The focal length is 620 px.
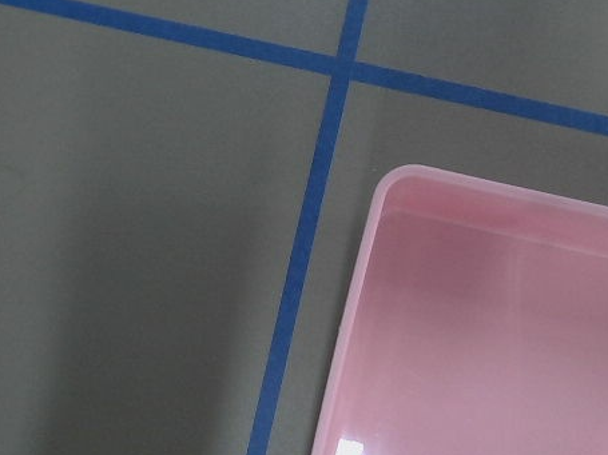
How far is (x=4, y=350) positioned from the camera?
0.329 meters

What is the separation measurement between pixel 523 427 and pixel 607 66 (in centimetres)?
19.3

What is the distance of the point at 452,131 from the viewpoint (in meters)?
0.322

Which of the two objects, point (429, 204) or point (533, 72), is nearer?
point (429, 204)

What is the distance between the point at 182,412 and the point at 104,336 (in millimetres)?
57

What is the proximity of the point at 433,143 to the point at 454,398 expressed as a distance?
133 mm

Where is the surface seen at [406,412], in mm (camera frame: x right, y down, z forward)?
(53, 96, 317)

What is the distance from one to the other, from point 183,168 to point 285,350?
11.0cm

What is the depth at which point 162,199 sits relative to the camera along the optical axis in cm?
32.7

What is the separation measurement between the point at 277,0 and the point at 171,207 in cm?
12.2

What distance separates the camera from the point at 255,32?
1.073 feet

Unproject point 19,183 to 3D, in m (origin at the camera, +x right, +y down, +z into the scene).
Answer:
(-0.150, -0.023, 0.330)

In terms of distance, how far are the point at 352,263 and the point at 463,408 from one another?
9.5 centimetres

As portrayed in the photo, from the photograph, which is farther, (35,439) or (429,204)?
(35,439)

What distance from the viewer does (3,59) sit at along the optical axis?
332mm

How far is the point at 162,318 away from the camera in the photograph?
32.6 centimetres

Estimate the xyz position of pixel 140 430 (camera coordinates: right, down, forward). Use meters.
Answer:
(-0.086, 0.108, 0.326)

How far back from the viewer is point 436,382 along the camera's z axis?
1.039 feet

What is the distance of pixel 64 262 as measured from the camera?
32.9 centimetres

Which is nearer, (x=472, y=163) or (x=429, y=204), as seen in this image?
(x=429, y=204)

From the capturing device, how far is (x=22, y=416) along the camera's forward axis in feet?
1.077
